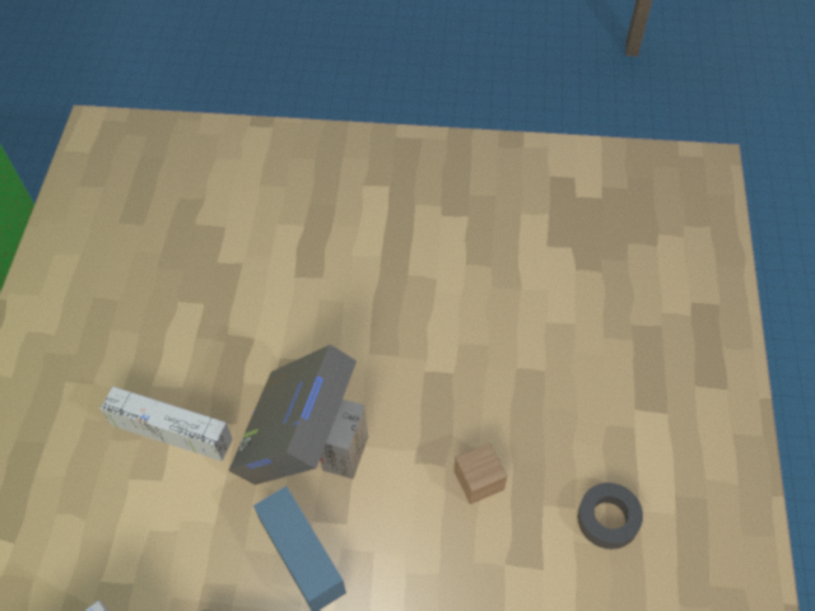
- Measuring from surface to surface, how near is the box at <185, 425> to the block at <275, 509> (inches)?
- 2.9 inches
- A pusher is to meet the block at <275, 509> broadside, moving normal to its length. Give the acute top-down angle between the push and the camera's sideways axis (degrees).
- 31 degrees
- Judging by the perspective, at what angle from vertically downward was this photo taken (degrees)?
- 32 degrees
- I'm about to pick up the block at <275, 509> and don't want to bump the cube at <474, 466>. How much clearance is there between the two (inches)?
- 5.6 inches
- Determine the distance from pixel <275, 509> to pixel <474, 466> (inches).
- 7.5 inches
